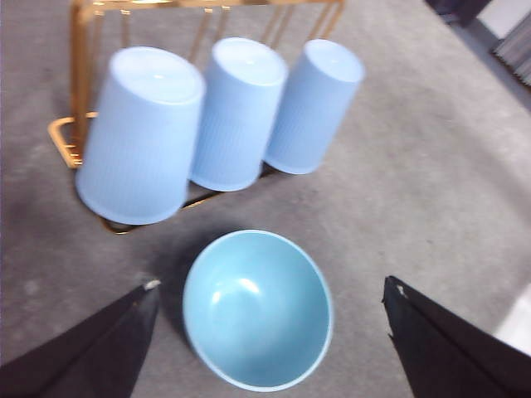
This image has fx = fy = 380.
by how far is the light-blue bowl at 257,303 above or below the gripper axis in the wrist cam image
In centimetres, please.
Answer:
13.2 down
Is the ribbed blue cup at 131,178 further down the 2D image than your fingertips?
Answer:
no
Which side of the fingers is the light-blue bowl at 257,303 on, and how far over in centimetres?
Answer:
1.4 to the left
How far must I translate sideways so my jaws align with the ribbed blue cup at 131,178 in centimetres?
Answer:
9.8 to the left
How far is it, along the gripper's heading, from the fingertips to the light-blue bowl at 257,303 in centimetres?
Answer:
17.5
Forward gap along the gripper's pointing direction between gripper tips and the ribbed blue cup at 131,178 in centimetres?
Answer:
14.4
